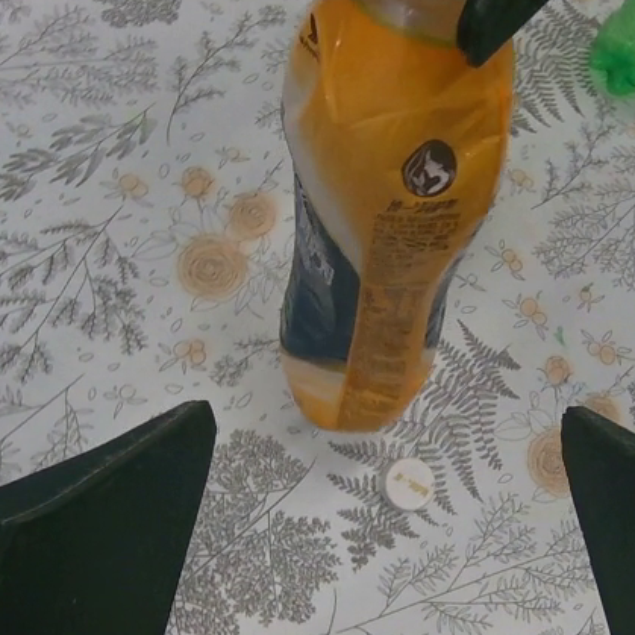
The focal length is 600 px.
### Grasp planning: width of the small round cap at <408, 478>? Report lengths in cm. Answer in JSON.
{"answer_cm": 2.8}

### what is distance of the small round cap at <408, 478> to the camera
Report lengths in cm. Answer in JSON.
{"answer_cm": 32.9}

